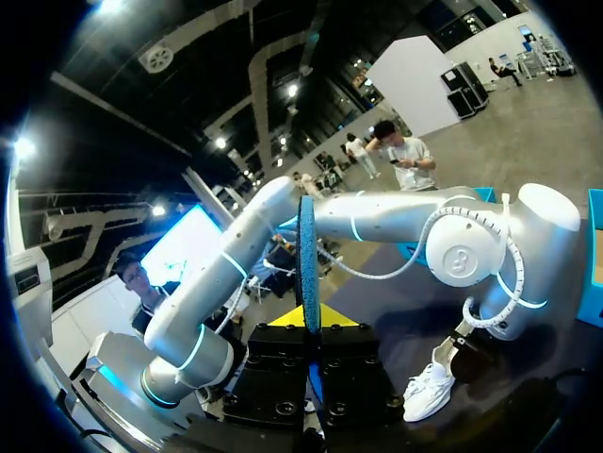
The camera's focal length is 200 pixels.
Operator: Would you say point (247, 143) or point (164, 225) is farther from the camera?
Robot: point (247, 143)
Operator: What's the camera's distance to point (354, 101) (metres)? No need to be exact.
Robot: 5.9
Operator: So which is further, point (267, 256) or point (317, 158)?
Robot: point (317, 158)
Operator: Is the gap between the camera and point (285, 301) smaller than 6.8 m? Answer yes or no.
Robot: yes
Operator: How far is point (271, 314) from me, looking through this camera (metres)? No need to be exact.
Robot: 3.1
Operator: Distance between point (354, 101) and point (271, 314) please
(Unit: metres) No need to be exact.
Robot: 7.1
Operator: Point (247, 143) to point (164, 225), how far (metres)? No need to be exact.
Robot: 4.3
